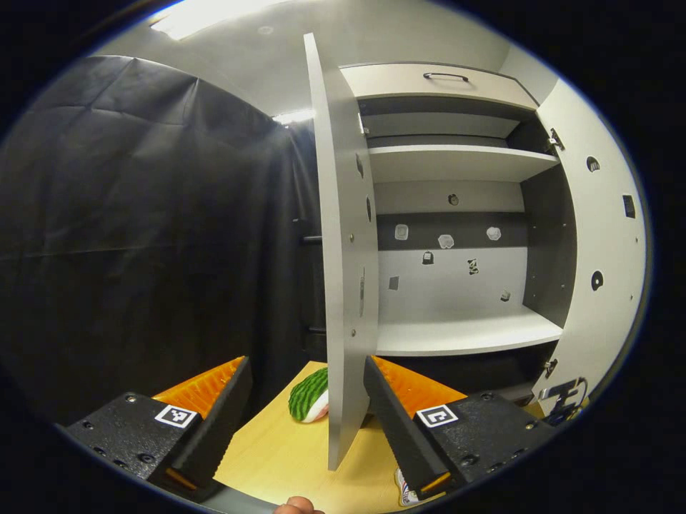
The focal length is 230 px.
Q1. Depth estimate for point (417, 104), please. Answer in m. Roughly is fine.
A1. 0.41 meters

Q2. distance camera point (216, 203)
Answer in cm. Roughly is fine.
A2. 58 centimeters

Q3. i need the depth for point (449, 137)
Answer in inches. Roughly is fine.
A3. 22 inches

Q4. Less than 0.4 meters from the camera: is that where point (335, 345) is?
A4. yes

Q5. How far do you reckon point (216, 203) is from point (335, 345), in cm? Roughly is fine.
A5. 60 centimeters

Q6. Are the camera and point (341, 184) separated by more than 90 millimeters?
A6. yes

